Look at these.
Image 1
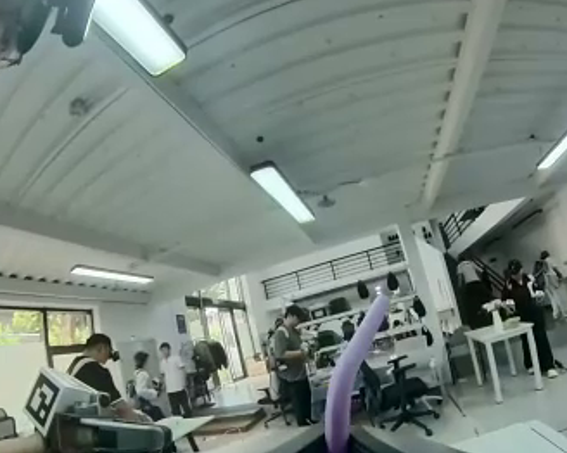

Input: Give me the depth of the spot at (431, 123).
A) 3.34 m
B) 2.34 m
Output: B) 2.34 m
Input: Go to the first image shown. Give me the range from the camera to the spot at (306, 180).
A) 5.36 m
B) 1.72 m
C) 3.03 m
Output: C) 3.03 m
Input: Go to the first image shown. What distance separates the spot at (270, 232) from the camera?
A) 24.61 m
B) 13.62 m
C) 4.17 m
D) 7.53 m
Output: C) 4.17 m
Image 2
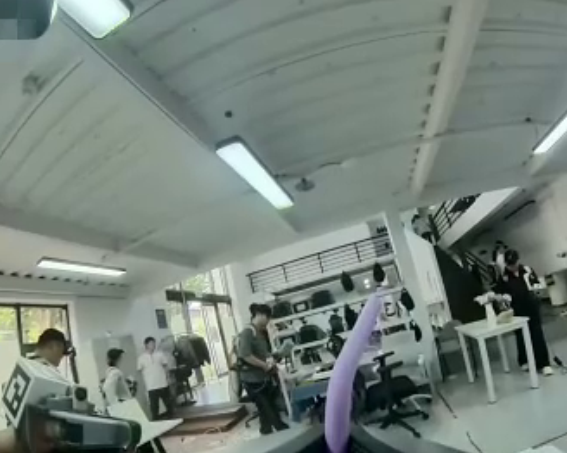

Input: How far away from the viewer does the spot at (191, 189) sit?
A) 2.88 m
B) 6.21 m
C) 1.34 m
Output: A) 2.88 m
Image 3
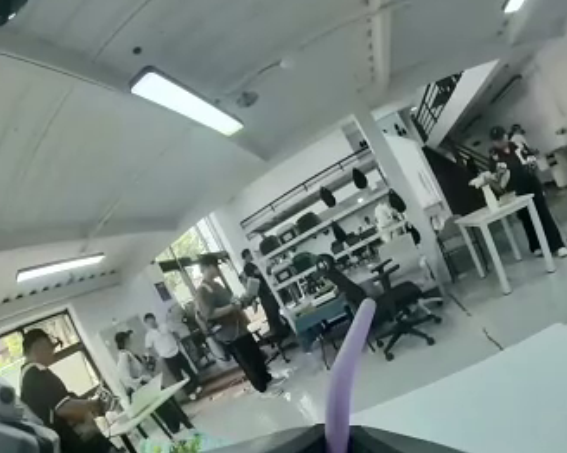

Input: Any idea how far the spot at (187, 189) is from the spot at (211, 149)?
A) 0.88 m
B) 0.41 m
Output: A) 0.88 m
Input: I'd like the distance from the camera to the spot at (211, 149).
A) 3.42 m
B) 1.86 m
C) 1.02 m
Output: A) 3.42 m
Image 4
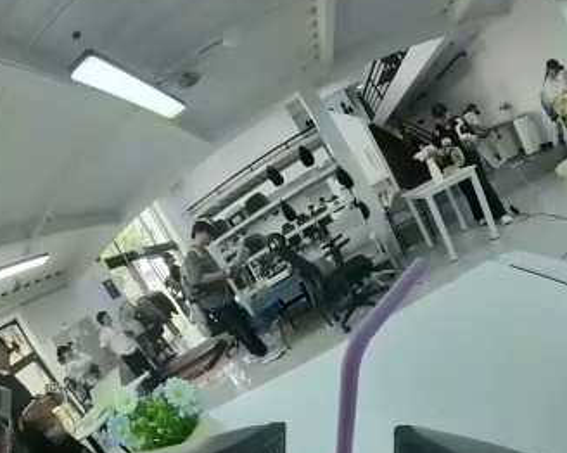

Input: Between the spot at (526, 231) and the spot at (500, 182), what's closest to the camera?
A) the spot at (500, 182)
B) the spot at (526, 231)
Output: B) the spot at (526, 231)
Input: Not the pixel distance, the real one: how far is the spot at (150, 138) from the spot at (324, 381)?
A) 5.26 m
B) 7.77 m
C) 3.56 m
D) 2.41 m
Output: C) 3.56 m
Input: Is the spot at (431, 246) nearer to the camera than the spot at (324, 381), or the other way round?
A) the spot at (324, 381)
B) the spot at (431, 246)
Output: A) the spot at (324, 381)
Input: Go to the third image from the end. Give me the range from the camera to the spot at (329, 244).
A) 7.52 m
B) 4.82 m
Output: B) 4.82 m
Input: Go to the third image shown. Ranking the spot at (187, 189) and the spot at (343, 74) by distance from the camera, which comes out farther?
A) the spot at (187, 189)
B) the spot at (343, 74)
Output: A) the spot at (187, 189)
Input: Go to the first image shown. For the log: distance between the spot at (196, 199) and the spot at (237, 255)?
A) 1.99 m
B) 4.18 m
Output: A) 1.99 m
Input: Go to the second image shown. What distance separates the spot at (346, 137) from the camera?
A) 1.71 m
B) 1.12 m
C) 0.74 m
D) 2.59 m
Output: D) 2.59 m
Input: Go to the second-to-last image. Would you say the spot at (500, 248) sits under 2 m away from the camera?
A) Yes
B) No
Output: B) No
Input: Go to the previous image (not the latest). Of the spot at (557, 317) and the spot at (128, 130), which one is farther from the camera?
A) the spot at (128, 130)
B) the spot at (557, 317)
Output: A) the spot at (128, 130)
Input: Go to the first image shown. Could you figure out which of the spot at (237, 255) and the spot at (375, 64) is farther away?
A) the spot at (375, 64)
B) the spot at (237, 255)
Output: B) the spot at (237, 255)
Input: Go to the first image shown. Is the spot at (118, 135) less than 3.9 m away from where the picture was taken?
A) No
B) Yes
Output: B) Yes
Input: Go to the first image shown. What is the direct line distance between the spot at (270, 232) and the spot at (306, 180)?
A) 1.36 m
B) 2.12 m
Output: A) 1.36 m
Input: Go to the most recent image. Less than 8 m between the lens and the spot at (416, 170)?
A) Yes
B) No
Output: A) Yes
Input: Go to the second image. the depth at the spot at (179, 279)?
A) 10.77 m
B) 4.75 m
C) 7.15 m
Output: B) 4.75 m
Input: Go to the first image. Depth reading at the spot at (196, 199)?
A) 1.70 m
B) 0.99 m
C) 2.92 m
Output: C) 2.92 m
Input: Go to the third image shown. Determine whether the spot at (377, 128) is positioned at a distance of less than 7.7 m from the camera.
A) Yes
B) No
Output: A) Yes
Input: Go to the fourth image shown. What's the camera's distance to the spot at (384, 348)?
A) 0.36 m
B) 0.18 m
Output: A) 0.36 m
